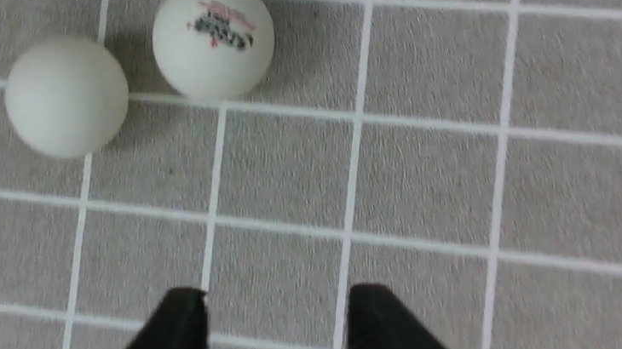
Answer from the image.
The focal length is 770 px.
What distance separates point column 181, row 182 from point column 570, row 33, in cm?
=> 14.3 centimetres
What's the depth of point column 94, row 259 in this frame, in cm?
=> 27.9 centimetres
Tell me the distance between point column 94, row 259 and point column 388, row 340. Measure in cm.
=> 20.2 centimetres
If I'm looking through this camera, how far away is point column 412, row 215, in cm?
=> 27.0 centimetres
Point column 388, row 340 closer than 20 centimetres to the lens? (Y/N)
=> Y
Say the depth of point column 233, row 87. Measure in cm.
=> 24.6 centimetres
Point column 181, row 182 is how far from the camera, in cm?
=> 27.7 centimetres
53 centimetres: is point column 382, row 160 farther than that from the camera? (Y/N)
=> N
